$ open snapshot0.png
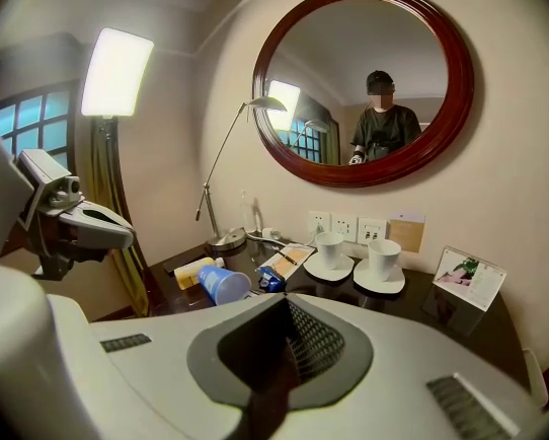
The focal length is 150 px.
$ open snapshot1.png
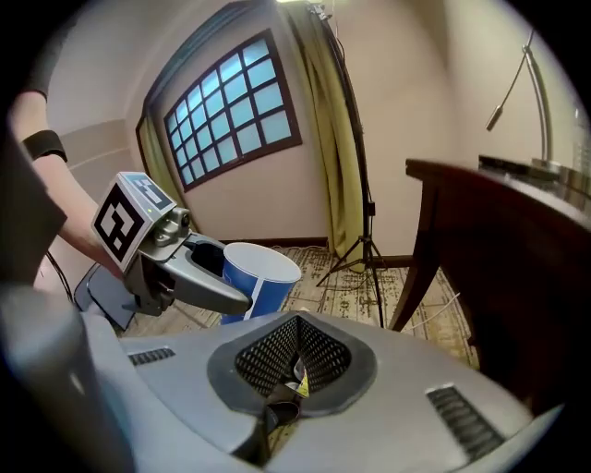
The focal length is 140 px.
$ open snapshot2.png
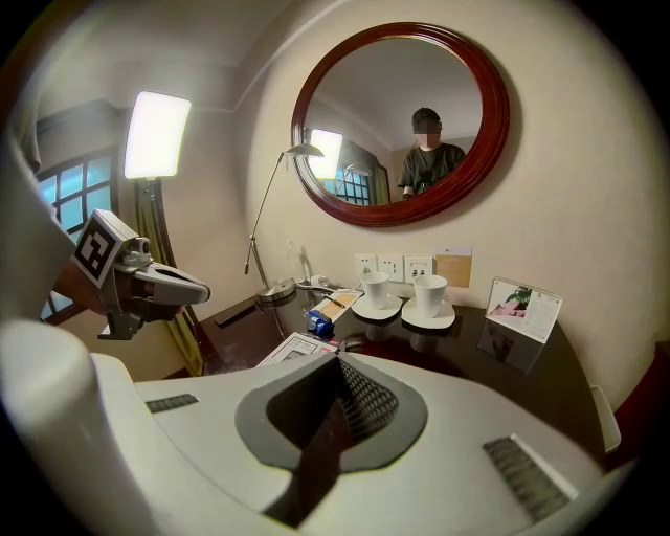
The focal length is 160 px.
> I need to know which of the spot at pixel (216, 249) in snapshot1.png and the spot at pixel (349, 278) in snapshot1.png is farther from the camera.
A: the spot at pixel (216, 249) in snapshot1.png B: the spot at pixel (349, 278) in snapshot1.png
B: the spot at pixel (349, 278) in snapshot1.png
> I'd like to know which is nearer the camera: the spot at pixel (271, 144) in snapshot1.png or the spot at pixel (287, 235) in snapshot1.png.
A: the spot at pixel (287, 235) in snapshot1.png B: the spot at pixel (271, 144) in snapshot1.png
B: the spot at pixel (271, 144) in snapshot1.png
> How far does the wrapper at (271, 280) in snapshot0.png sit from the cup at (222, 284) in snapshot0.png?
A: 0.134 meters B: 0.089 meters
A: 0.134 meters
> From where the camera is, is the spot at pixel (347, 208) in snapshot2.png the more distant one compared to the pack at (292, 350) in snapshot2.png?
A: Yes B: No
A: Yes
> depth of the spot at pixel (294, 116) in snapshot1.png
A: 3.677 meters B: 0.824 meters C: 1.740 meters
B: 0.824 meters
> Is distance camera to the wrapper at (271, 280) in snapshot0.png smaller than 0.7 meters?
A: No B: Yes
B: Yes
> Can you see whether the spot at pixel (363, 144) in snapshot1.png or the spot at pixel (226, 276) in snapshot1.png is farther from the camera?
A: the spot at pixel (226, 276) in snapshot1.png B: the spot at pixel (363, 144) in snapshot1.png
B: the spot at pixel (363, 144) in snapshot1.png
